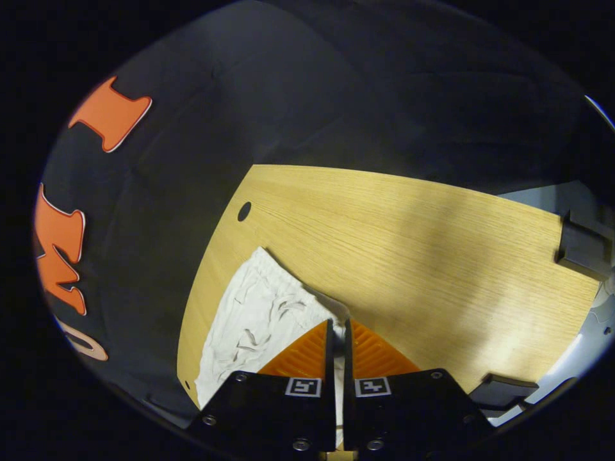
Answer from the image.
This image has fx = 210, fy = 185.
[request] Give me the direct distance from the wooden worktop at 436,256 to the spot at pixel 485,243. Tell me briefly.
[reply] roughly 55 millimeters
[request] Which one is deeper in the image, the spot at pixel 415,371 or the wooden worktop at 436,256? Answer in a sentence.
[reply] The wooden worktop at 436,256 is farther.
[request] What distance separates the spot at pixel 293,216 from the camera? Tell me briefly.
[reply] 348 millimeters, roughly.
